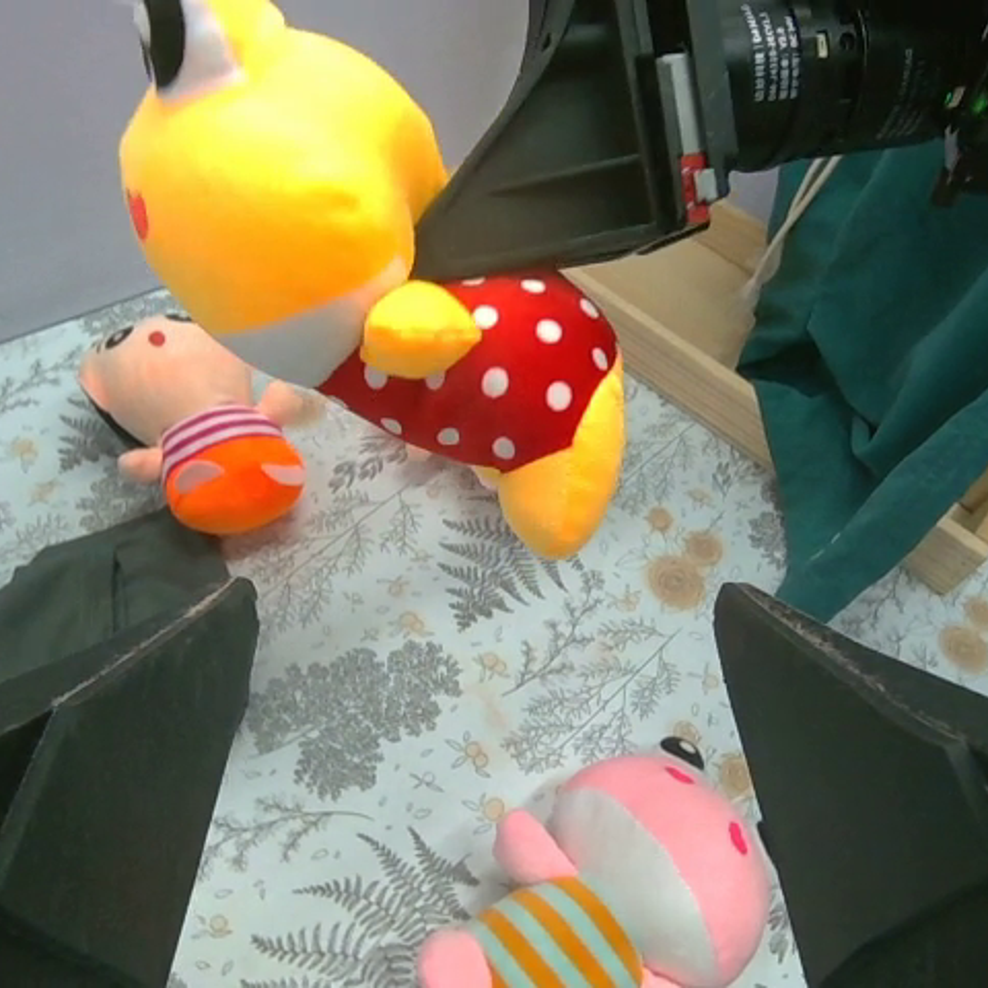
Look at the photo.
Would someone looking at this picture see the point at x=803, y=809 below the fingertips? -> yes
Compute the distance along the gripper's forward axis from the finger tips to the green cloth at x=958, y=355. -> 282 millimetres
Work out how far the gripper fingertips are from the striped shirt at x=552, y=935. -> 286 millimetres
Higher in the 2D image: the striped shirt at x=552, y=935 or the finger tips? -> the finger tips
